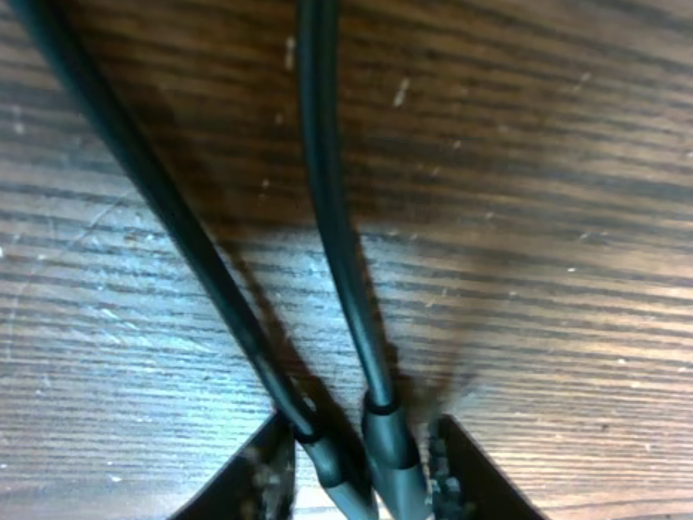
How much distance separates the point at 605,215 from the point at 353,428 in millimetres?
63

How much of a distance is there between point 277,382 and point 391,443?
0.03 metres

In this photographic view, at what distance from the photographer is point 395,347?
0.08 m

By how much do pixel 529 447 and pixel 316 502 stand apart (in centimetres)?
5.4

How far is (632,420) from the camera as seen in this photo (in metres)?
0.10

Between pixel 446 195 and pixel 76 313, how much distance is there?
0.06m

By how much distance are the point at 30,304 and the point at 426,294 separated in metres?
0.06

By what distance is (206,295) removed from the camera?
73 mm

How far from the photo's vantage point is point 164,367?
0.08 metres

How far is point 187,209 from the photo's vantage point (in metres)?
0.06

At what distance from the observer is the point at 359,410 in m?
0.09

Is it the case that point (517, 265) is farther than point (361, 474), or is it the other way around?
point (361, 474)

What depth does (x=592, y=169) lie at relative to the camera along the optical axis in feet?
0.20

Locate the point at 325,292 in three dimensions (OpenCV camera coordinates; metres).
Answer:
(-0.003, 0.005, 0.074)

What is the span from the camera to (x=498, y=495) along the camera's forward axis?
0.06m

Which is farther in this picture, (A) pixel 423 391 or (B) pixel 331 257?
(A) pixel 423 391

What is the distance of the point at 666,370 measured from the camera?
92mm

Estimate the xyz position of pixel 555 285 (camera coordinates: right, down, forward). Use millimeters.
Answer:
(33, 4, 75)

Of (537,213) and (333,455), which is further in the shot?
(333,455)

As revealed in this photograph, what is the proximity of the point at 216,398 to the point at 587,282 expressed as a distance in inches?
2.67

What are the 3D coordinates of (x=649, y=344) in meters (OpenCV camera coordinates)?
(0.056, 0.016, 0.087)
